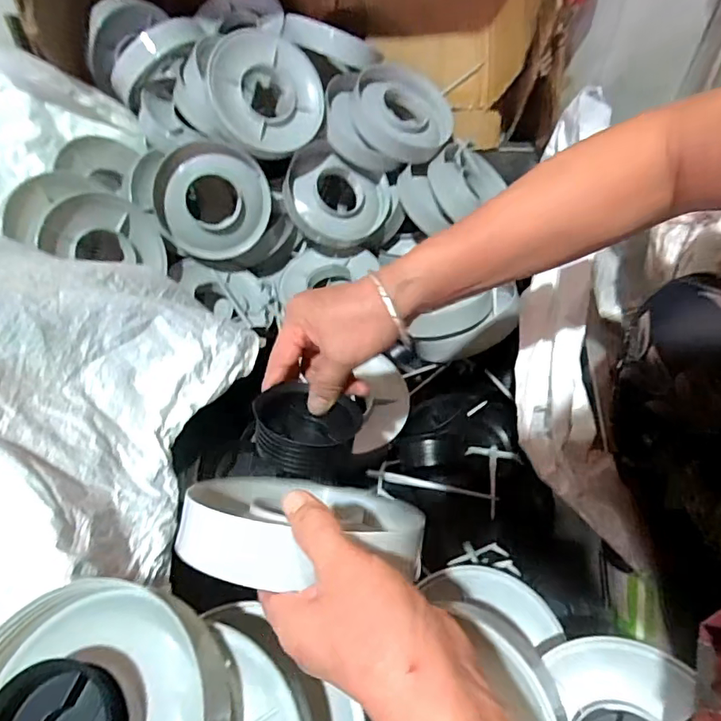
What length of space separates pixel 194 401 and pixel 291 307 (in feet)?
0.61

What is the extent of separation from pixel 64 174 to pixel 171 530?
45.9 centimetres

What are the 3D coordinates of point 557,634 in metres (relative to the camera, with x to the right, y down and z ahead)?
(0.163, 0.226, 0.420)

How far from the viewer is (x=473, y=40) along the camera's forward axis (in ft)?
2.75

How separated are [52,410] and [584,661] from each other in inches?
18.31

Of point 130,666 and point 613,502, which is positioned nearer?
point 130,666

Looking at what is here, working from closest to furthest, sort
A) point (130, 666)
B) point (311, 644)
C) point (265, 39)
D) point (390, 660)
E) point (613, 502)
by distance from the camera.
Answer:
point (390, 660), point (311, 644), point (130, 666), point (613, 502), point (265, 39)

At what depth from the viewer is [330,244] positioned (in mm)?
759

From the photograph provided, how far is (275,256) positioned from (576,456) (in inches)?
20.63

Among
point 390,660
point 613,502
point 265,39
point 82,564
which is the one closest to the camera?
point 390,660

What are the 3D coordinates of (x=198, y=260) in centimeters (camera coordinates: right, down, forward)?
(-23.6, -14.6, 73.5)

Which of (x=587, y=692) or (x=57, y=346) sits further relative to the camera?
(x=57, y=346)

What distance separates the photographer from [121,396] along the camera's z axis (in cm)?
46.9

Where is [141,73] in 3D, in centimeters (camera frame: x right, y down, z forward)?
(-31.2, -41.0, 72.4)

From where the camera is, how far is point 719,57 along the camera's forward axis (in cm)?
65.9

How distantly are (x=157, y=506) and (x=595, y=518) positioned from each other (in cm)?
38.2

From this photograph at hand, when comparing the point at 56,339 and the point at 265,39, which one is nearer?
the point at 56,339

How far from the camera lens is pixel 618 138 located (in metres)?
0.33

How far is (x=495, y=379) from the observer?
2.075 feet

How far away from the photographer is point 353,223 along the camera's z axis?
2.472 feet

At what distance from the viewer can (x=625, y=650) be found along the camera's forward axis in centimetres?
37.1

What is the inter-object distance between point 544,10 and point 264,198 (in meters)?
0.43

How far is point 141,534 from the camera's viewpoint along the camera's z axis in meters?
0.42
